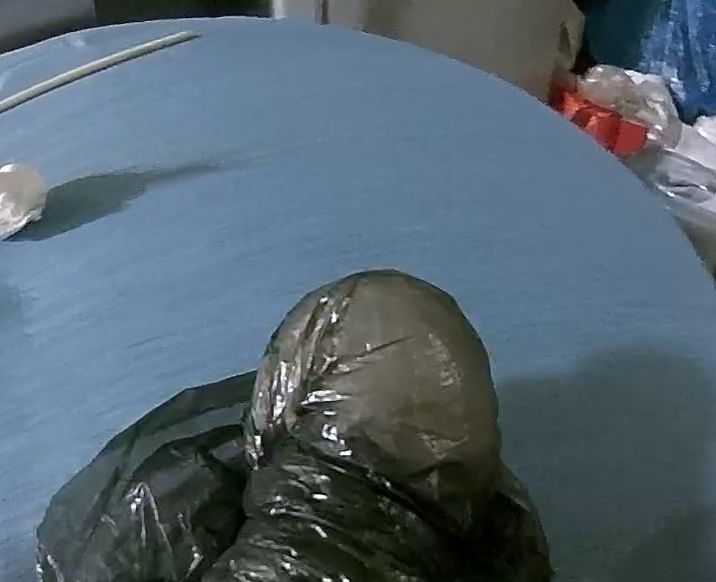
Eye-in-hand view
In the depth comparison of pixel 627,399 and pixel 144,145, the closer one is pixel 627,399.
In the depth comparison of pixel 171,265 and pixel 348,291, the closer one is pixel 348,291.
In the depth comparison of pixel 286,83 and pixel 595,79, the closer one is pixel 286,83.
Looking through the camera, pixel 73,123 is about 0.391 meters away.
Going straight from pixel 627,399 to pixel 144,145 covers 0.298 meters.
